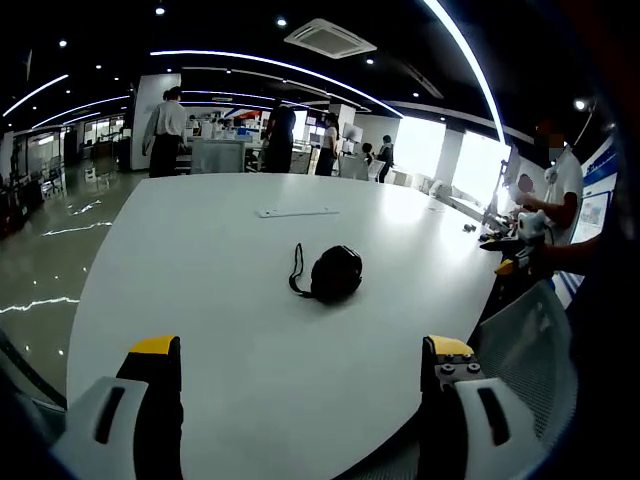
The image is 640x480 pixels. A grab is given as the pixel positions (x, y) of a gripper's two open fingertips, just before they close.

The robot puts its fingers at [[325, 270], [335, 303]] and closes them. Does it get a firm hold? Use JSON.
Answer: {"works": false, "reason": "finger_hits_object"}

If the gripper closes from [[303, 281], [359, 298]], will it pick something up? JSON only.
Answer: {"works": false, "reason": "misses"}

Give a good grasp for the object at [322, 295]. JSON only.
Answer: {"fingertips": [[316, 258], [364, 274]]}

